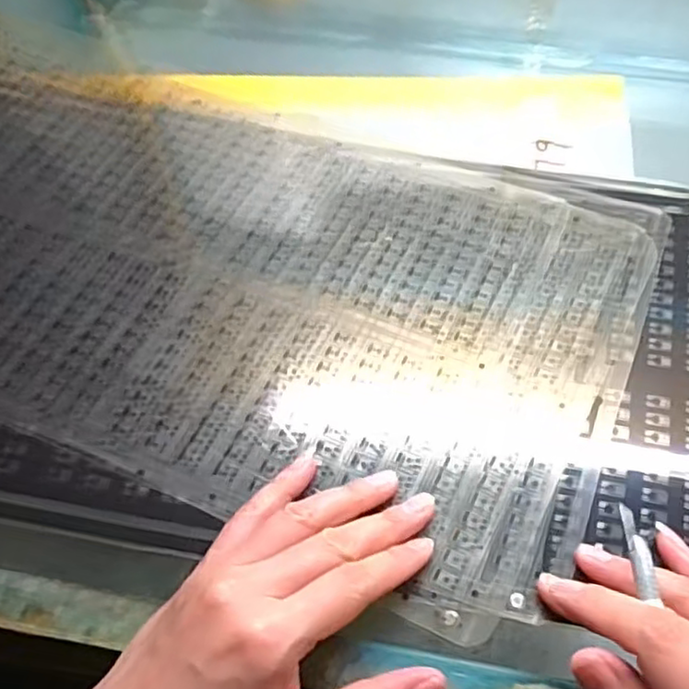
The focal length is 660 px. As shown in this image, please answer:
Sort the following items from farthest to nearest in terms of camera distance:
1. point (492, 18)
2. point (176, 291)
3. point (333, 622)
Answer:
point (492, 18), point (176, 291), point (333, 622)

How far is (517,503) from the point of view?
288 millimetres

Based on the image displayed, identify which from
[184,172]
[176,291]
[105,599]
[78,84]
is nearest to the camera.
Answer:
[105,599]

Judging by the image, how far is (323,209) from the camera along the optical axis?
0.398 metres

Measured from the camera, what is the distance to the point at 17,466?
33.6 centimetres

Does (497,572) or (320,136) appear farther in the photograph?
(320,136)

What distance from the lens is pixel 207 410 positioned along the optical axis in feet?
1.094

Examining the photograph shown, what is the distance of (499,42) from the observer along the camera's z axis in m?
0.724

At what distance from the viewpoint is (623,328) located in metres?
0.330

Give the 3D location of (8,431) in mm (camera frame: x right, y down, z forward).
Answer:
(-160, 45, 343)

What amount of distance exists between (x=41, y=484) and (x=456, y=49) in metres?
0.622

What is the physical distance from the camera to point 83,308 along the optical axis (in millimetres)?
379

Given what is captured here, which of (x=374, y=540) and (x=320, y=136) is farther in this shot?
(x=320, y=136)

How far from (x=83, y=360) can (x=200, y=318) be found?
0.062m

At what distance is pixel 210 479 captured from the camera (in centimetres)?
31.4

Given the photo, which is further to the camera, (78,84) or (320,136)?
(78,84)

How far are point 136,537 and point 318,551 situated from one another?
10.0cm

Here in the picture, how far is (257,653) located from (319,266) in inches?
8.42

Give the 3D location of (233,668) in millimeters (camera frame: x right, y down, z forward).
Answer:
(-37, 112, 224)

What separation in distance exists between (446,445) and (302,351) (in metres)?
0.090

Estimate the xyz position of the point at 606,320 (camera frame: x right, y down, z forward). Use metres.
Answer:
(0.137, -0.011, 0.334)

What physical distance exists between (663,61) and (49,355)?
2.145ft

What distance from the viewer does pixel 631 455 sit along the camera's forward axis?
29.1 centimetres
